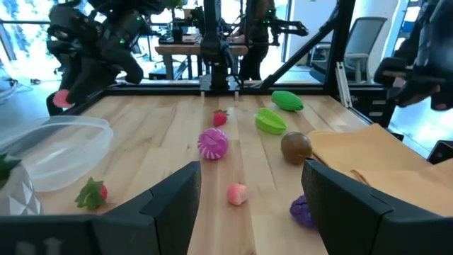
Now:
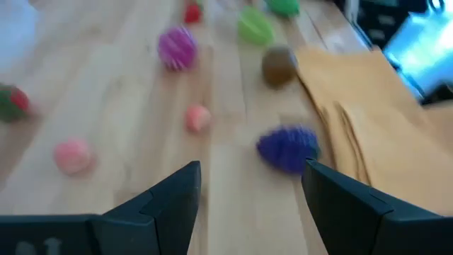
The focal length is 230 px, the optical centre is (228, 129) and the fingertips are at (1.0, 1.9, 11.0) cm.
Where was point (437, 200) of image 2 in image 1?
out of view
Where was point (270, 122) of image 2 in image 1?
[299, 192]
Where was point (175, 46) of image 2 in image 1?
[211, 141]
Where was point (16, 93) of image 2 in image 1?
[102, 187]
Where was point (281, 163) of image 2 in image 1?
[314, 224]
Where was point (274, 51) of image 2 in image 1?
[289, 135]
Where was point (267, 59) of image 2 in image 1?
[285, 141]
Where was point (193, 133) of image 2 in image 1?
[236, 207]
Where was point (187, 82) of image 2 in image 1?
[223, 168]
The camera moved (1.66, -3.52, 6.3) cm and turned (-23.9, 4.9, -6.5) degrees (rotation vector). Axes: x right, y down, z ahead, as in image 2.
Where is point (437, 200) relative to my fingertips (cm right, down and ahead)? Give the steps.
Match in image 1: out of view, so can't triangulate
Depth by eye ~ 23.1 cm
Right of the camera ~ 21.3 cm
Down from the camera ~ 7.2 cm
Offset = (right, down, depth) - fingertips = (21.3, 7.2, 23.1) - (1.0, 1.9, 11.0) = (20.3, 5.3, 12.1) cm
Would closing now pinch that exact spot? no
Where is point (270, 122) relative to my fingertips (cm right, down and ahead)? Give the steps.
Match in image 1: (299, 192)
Lens distortion: small
Corrected for the turn = (299, 192) rotated by (23.9, -4.9, 6.5) degrees = (274, 100)
Shift in y = 100 - 122 = -22 px
Pixels from centre = 100 - 129 = -29 px
Depth = (focal length * move down - pixels from centre * move ahead) / shift = (230 * (-3.52) - (-29) * 6.3) / (-22) = (-809.6 - (-182.7)) / (-22) = -626.9 / (-22) = 28.5 cm
Right of the camera = (x - centre x) * depth / focal length = (270 - 228) * 28.5 / 230 = 5.2 cm
Down from the camera = (y - centre y) * depth / focal length = (122 - 129) * 28.5 / 230 = -0.9 cm
Offset = (right, down, depth) - fingertips = (5.2, -0.9, 28.5) - (1.0, 1.9, 11.0) = (4.2, -2.8, 17.5) cm
Would closing now pinch that exact spot? no
